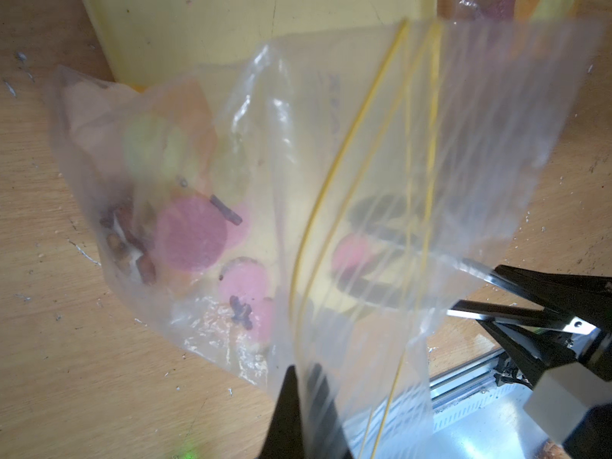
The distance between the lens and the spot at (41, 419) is 19.7 cm.
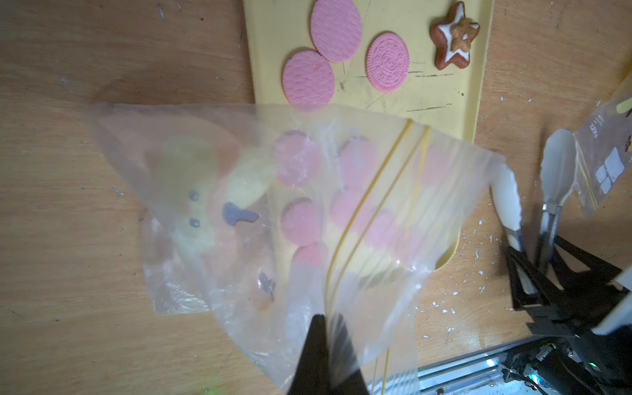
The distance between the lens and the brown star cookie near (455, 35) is 20.6 cm.
